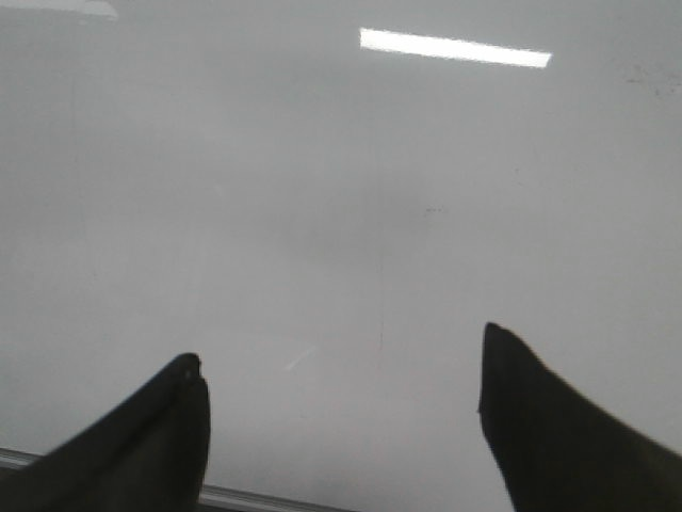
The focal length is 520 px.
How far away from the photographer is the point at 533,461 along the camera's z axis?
3.59 inches

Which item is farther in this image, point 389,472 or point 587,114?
point 389,472

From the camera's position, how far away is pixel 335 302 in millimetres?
355

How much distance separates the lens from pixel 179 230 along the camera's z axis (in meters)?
0.352

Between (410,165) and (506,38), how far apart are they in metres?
0.086

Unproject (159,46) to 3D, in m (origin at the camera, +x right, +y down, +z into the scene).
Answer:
(-0.106, -0.117, 0.313)

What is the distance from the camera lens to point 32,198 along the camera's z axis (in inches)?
14.08

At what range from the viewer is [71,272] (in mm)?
373

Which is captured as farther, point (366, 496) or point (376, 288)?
point (366, 496)

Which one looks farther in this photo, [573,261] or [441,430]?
[441,430]

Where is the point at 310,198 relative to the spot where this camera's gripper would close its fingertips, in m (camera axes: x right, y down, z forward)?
(-0.020, -0.060, 0.216)

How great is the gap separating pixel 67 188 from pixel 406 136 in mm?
226

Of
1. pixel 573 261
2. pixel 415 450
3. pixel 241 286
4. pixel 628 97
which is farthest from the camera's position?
pixel 415 450

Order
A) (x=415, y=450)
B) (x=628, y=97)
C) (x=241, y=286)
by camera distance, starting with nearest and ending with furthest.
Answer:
(x=628, y=97), (x=241, y=286), (x=415, y=450)

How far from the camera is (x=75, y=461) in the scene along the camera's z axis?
0.074 meters

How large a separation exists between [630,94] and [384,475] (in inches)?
11.97

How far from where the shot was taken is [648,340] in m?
0.337

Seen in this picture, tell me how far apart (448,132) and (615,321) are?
161 mm

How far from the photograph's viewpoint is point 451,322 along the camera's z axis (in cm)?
34.9

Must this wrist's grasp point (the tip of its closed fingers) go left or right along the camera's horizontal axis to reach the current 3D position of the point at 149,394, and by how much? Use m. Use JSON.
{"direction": "left", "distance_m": 0.036}

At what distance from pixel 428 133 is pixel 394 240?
0.070 metres

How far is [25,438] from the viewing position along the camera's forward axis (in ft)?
1.400

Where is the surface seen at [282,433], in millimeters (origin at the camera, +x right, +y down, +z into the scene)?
(-41, 143, 396)

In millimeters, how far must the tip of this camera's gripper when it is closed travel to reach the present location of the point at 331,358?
258

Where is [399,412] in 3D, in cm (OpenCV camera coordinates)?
(4.4, 12.0, 37.7)

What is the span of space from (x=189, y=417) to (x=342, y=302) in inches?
10.03

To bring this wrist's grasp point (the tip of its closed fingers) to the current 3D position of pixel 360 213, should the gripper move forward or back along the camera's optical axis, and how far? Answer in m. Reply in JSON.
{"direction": "forward", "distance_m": 0.215}
